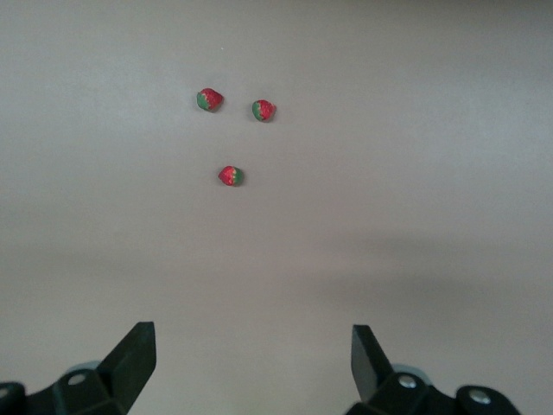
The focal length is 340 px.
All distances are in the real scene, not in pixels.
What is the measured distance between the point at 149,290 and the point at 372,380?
0.56 m

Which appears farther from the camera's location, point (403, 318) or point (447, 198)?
point (403, 318)

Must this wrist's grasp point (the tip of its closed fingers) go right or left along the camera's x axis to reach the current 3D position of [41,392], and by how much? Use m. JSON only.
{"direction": "left", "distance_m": 0.064}

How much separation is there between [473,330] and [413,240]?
0.684 feet

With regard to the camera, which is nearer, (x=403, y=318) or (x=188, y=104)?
(x=188, y=104)

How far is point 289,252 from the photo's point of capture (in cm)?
58.1

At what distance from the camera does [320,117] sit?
0.54 m

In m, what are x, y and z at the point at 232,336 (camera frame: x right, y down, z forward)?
(-0.085, 0.234, 0.609)

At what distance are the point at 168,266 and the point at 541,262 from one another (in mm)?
655

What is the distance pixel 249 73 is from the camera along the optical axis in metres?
0.53

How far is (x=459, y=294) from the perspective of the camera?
23.26 inches

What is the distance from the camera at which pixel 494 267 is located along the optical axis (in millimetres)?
582

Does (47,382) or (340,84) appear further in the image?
(47,382)

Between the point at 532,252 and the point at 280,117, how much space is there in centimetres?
49.5

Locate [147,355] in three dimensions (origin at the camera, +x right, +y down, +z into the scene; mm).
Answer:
(-57, 63, 143)

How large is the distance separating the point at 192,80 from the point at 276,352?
49.5 cm

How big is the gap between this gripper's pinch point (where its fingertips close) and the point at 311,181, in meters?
0.41

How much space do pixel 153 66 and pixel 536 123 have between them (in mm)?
626

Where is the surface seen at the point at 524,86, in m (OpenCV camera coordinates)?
(0.395, -0.195, 0.531)

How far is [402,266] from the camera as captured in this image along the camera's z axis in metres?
0.58

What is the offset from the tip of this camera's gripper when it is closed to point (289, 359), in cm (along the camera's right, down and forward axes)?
(3.0, 21.8, 45.2)

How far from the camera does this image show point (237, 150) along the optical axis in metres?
0.55

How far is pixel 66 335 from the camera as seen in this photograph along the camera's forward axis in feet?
2.01

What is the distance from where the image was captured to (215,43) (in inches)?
20.63

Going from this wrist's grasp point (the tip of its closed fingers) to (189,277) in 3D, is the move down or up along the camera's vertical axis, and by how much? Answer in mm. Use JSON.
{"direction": "down", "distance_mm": 61}
